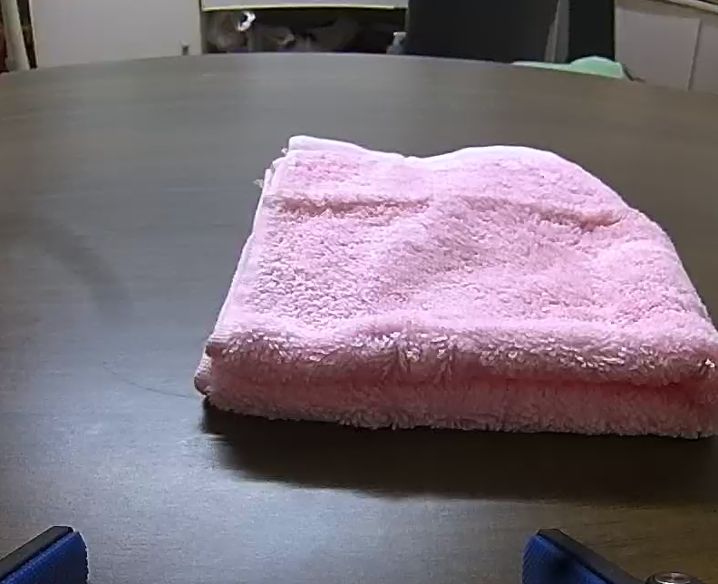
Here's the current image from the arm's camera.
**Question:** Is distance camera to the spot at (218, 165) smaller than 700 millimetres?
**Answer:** yes

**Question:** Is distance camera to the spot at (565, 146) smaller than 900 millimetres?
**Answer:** yes

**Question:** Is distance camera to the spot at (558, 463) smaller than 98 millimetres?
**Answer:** no

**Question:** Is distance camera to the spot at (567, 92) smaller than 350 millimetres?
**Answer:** no

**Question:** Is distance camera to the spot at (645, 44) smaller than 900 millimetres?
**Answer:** no

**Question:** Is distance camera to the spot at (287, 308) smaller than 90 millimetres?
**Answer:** no

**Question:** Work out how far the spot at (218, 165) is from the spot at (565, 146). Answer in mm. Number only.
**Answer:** 213

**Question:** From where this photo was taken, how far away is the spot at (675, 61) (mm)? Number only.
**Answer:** 1538

